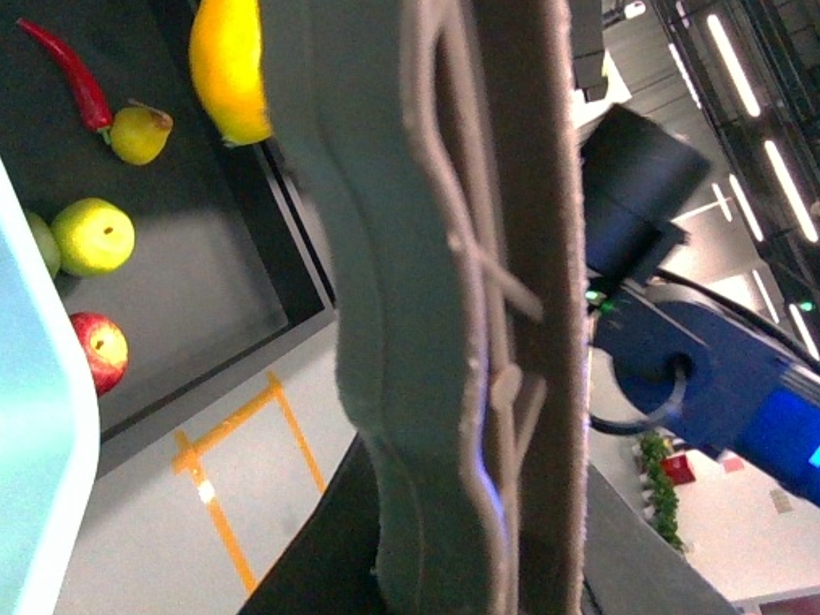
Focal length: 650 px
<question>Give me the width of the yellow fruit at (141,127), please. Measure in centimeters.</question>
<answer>Around 6.3 cm</answer>
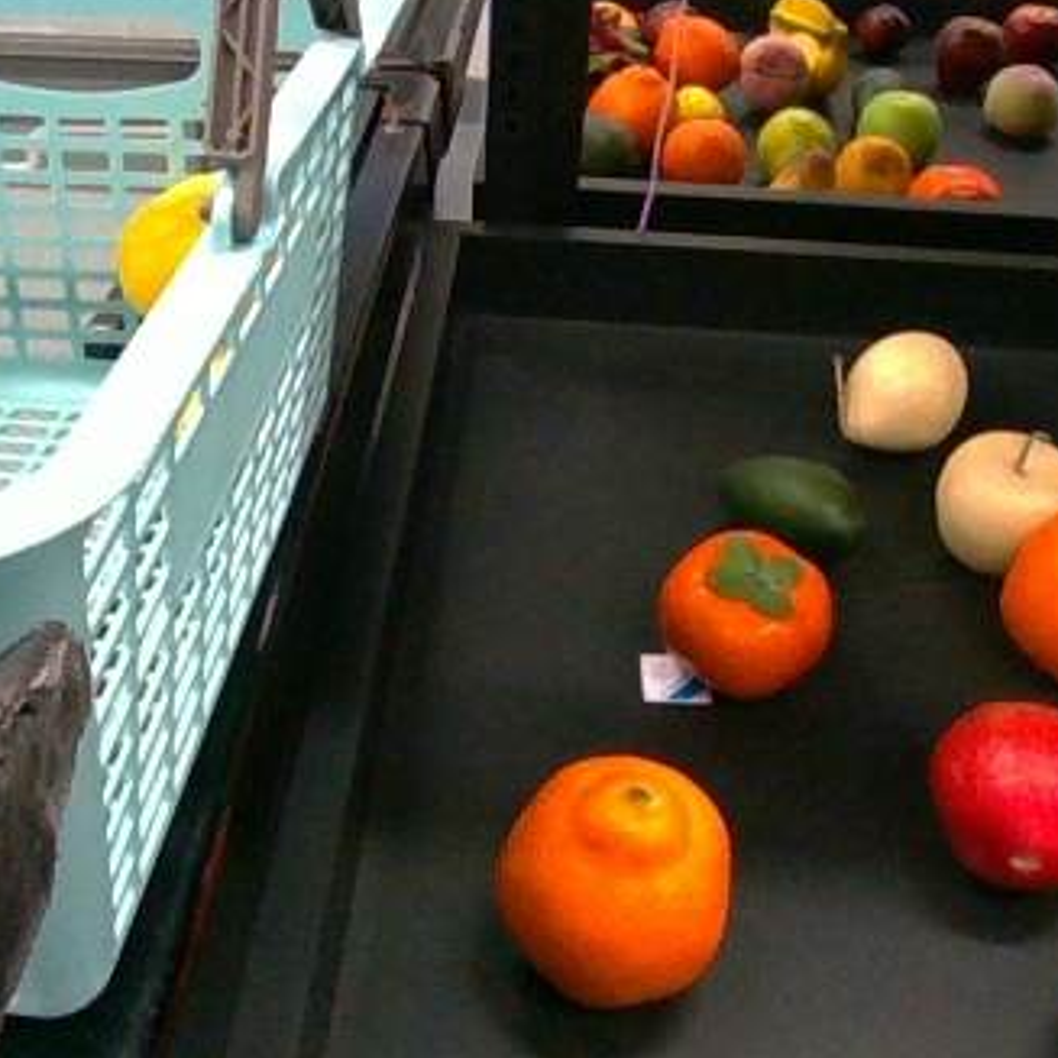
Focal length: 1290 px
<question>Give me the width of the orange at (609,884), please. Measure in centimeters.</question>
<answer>Around 8.9 cm</answer>
